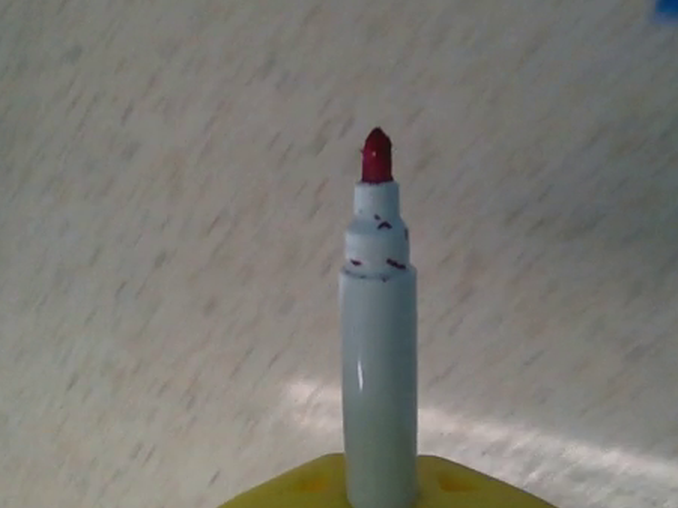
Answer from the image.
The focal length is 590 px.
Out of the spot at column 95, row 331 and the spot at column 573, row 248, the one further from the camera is the spot at column 95, row 331.
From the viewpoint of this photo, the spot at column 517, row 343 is 146 mm away.
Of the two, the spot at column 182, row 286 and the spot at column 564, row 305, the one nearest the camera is the spot at column 564, row 305.
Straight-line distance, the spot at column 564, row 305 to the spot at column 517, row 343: 15 mm.
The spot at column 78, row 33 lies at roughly 201 mm from the camera.
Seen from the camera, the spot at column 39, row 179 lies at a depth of 221 mm.
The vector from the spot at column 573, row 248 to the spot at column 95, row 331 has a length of 170 mm.
